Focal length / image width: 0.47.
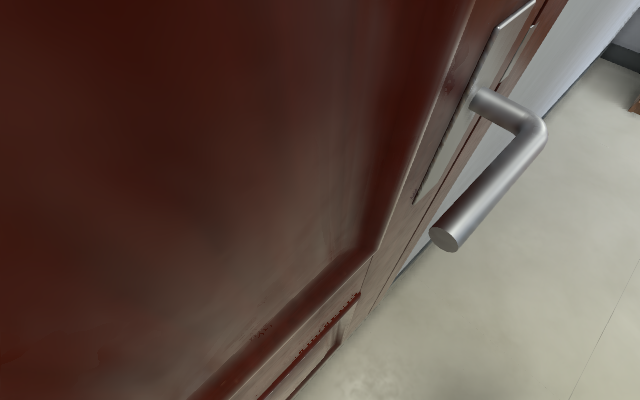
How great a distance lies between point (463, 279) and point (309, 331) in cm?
97.8

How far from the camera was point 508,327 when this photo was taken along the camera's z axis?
1077mm

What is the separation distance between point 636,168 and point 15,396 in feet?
6.823

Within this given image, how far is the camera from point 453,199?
2.672 feet

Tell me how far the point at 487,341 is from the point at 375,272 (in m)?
0.837

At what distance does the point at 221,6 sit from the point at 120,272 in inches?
2.79

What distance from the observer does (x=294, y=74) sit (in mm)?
84

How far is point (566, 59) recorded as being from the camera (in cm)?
66.9

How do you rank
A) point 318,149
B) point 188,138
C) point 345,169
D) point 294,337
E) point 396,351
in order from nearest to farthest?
point 188,138, point 318,149, point 345,169, point 294,337, point 396,351

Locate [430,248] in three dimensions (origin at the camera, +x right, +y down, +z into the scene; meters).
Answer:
(0.443, 0.194, 1.237)

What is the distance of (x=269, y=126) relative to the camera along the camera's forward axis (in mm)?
90

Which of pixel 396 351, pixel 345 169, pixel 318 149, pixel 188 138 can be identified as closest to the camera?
pixel 188 138

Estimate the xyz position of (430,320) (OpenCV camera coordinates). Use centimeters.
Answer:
(39.1, 42.6, 109.1)

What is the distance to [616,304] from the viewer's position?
1.116 metres

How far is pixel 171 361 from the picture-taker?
143mm

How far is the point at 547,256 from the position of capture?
3.985 feet

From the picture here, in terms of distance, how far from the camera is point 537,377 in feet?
3.268

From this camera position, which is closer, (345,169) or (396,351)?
(345,169)

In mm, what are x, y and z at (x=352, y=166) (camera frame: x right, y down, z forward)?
(18, -18, 170)

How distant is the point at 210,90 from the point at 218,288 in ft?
0.296

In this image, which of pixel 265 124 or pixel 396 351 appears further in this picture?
pixel 396 351

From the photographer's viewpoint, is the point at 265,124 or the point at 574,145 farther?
the point at 574,145

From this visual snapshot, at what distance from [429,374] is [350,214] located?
1.014 m
